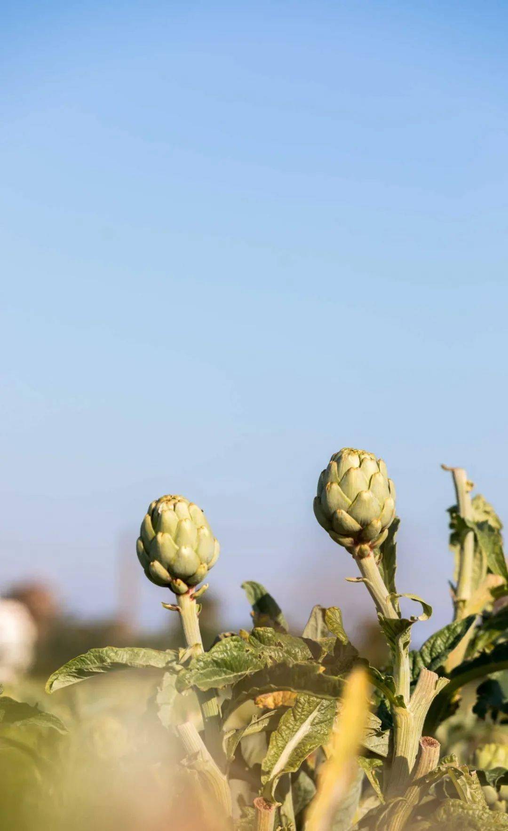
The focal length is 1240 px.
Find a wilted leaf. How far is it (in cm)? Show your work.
Location: (109, 663)
Edge pixels: (47, 680), (175, 652)
Size in pixels = √((175 − 47)² + (680 − 652)²) = 131 px
True size ≈ 11.1 cm
Distance from the camera = focal length × true size / size in pixels = 1240 × 11.1 / 131 = 105.1 cm
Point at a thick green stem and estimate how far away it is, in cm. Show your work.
Location: (203, 696)
Edge pixels: (186, 593), (220, 759)
Size in pixels = √((220 − 186)² + (759 − 593)²) = 169 px
True size ≈ 14.8 cm
Distance from the camera = focal length × true size / size in pixels = 1240 × 14.8 / 169 = 108.6 cm
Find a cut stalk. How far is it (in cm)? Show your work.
Location: (411, 730)
Edge pixels: (392, 795), (428, 670)
Size in pixels = √((428 − 392)² + (795 − 670)²) = 130 px
True size ≈ 11.3 cm
Distance from the camera = focal length × true size / size in pixels = 1240 × 11.3 / 130 = 107.8 cm
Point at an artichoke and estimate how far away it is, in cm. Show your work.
Location: (356, 500)
Edge pixels: (351, 448), (361, 555)
Size in pixels = √((361 − 351)² + (555 − 448)²) = 107 px
True size ≈ 9.6 cm
Distance from the camera = focal length × true size / size in pixels = 1240 × 9.6 / 107 = 111.3 cm
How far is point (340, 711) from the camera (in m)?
1.08
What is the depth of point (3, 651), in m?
1.27
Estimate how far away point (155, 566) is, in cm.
109.8
